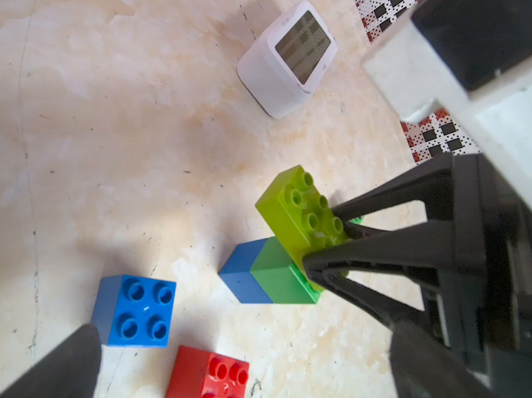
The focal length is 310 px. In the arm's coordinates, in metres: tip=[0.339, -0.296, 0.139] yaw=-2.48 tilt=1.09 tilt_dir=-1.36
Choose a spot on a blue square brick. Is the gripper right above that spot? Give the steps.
Blue square brick: at (134, 310)
Going straight down, the gripper lands at: (136, 335)
Offset right in the image: about -0.003 m
Offset up in the image: about 0.011 m
Image right, in the arm's axes = (cos(yaw), sin(yaw)) = (cos(-2.48), sin(-2.48)) = (-0.789, -0.614)
Image up, in the arm's axes = (-sin(yaw), cos(yaw)) = (0.614, -0.789)
Move = offset right * image right + offset up * image up = -0.003 * (-0.789, -0.614) + 0.011 * (0.614, -0.789) = (0.009, -0.007) m
New position = tip + move = (0.339, -0.296) + (0.009, -0.007) = (0.348, -0.303) m
Distance to move = sqrt(0.009^2 + (-0.007)^2) = 0.011 m
Lined up (within 0.02 m)? 0.011 < 0.02, so yes
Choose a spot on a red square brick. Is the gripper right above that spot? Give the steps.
Red square brick: at (207, 385)
Going straight down, the gripper lands at: (136, 335)
Offset right in the image: about 0.046 m
Offset up in the image: about -0.024 m
Image right, in the arm's axes = (cos(yaw), sin(yaw)) = (cos(-2.48), sin(-2.48)) = (-0.789, -0.614)
Image up, in the arm's axes = (-sin(yaw), cos(yaw)) = (0.614, -0.789)
Move = offset right * image right + offset up * image up = 0.046 * (-0.789, -0.614) + (-0.024) * (0.614, -0.789) = (-0.051, -0.009) m
New position = tip + move = (0.339, -0.296) + (-0.051, -0.009) = (0.288, -0.305) m
Distance to move = sqrt((-0.051)^2 + (-0.009)^2) = 0.052 m
Lined up (within 0.02 m)? 0.052 >= 0.02, so no
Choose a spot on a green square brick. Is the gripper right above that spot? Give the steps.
Green square brick: at (280, 280)
Going straight down, the gripper lands at: (136, 335)
Offset right in the image: about 0.080 m
Offset up in the image: about 0.029 m
Image right, in the arm's axes = (cos(yaw), sin(yaw)) = (cos(-2.48), sin(-2.48)) = (-0.789, -0.614)
Image up, in the arm's axes = (-sin(yaw), cos(yaw)) = (0.614, -0.789)
Move = offset right * image right + offset up * image up = 0.080 * (-0.789, -0.614) + 0.029 * (0.614, -0.789) = (-0.045, -0.072) m
New position = tip + move = (0.339, -0.296) + (-0.045, -0.072) = (0.294, -0.368) m
Distance to move = sqrt((-0.045)^2 + (-0.072)^2) = 0.085 m
Lined up (within 0.02 m)? 0.085 >= 0.02, so no
